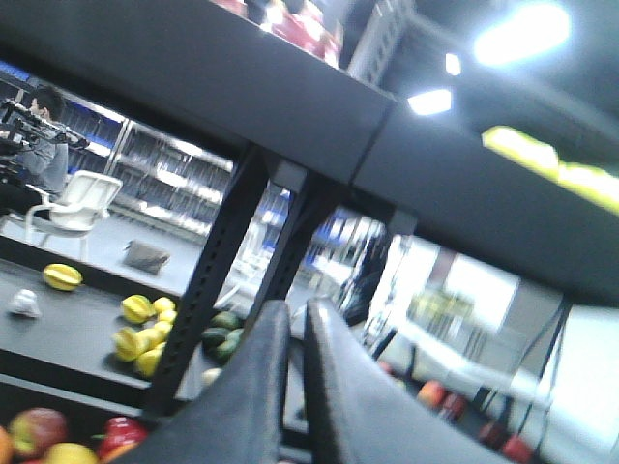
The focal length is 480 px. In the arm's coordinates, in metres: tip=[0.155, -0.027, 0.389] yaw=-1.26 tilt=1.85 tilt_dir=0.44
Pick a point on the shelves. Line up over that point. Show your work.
Shelves: pixel (290, 106)
Going straight down, the gripper lands at: (298, 330)
Error right in the picture ≈ -0.045 m
Error up in the picture ≈ 0.378 m
Picture right, in the arm's axes = (cos(yaw), sin(yaw)) = (cos(-1.26), sin(-1.26)) = (0.306, -0.952)
Picture up, in the arm's axes = (-sin(yaw), cos(yaw)) = (0.952, 0.306)
Move = error right · picture right + error up · picture up = -0.045 · (0.306, -0.952) + 0.378 · (0.952, 0.306) = (0.346, 0.159) m
New position = tip + move = (0.155, -0.027) + (0.346, 0.159) = (0.501, 0.132) m
Distance to move = √(0.346² + 0.159²) = 0.381 m
Lined up before moving (within 0.02 m)? 0.381 ≥ 0.02, so no
